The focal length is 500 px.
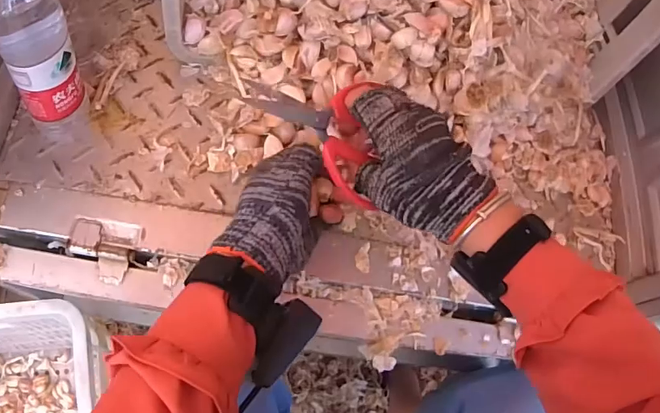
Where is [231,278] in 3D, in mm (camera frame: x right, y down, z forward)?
(-64, 46, 317)

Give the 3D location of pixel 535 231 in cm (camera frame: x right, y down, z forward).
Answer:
(14.5, 1.5, 32.9)

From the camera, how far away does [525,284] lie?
1.056ft

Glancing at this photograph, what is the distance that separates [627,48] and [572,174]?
0.179 m

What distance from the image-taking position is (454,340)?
485 mm

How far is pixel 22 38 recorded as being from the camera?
1.102 feet

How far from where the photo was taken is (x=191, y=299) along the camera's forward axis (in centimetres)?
30.9

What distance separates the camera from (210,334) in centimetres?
29.2

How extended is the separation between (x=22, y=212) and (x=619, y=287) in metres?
0.522

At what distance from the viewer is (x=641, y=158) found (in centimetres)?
57.1

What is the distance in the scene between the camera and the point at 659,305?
489 millimetres

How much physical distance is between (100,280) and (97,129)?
0.160 m

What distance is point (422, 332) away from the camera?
48.2 cm

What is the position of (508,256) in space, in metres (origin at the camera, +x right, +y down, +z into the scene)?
(0.125, 0.033, 0.332)

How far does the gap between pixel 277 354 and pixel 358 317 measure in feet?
0.500

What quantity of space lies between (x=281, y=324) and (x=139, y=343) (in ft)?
0.362

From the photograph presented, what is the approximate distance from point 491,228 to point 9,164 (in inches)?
17.98

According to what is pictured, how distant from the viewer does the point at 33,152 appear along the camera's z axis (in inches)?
17.68
